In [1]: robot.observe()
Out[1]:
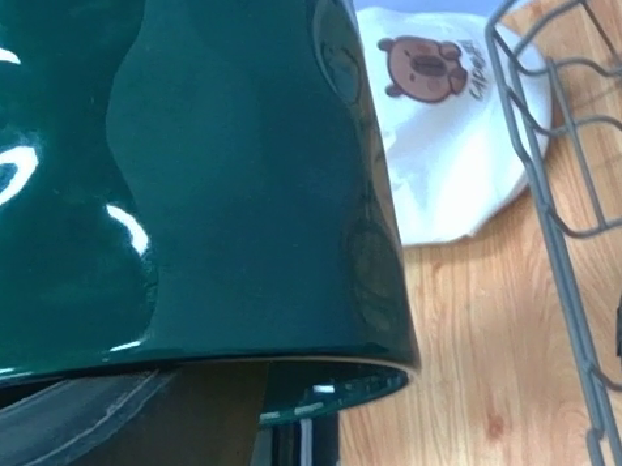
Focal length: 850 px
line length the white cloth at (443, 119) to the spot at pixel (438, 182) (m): 0.042
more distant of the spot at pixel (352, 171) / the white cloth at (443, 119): white cloth at (443, 119)
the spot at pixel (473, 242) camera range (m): 0.583
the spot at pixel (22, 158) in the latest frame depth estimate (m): 0.115
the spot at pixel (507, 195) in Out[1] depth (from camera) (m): 0.551
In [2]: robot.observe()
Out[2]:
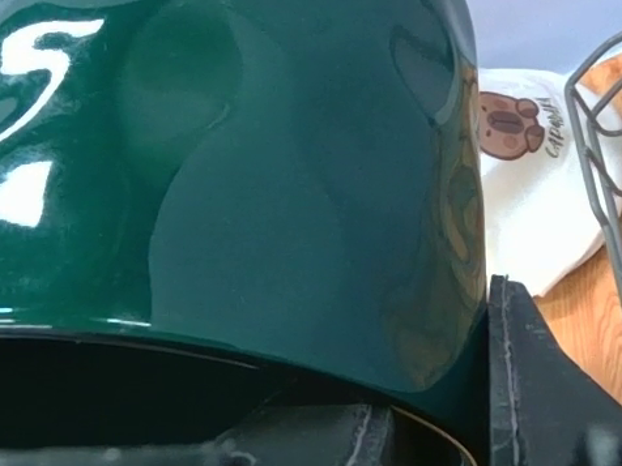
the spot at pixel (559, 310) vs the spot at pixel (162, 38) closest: spot at pixel (162, 38)
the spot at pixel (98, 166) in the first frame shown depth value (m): 0.114
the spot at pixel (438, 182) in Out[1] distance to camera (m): 0.564
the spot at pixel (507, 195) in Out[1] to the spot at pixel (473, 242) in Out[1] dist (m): 0.048
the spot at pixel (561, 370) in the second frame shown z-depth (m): 0.094
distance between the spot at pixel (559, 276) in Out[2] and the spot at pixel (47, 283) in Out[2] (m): 0.482
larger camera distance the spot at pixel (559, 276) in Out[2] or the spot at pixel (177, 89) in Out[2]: spot at pixel (559, 276) in Out[2]
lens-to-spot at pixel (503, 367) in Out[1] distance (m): 0.518
